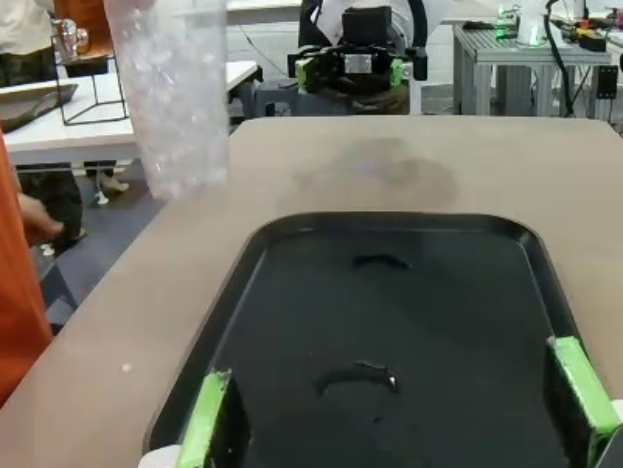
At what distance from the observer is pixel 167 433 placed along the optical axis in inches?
12.45

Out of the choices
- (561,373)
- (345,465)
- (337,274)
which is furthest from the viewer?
(337,274)

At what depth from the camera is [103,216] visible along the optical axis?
2820 millimetres

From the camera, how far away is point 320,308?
1.425 ft

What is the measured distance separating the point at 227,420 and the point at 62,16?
935 millimetres

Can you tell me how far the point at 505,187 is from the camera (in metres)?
0.606

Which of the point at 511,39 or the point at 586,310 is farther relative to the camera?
the point at 511,39

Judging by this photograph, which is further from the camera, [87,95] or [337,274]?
[87,95]

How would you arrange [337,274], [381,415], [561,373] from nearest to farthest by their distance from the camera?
[561,373] → [381,415] → [337,274]

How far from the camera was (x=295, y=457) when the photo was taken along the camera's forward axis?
1.000 ft

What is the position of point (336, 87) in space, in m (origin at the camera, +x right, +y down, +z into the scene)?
(0.026, -0.165, 0.617)

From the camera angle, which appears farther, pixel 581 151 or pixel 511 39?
pixel 511 39

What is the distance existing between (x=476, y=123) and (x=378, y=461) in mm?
648

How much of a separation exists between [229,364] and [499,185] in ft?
1.270

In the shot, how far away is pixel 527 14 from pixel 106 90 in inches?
73.15

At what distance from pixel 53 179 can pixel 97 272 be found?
498 mm

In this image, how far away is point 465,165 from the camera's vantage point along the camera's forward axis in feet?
2.224

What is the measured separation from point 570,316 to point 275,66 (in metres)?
3.726

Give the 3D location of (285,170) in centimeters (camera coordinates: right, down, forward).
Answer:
(-3.4, -8.0, 70.3)

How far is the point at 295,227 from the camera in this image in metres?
0.543

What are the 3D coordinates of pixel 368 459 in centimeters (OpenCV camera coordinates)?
(3.0, 12.8, 29.9)

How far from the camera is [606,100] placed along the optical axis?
2.233m

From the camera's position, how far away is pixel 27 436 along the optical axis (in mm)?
326
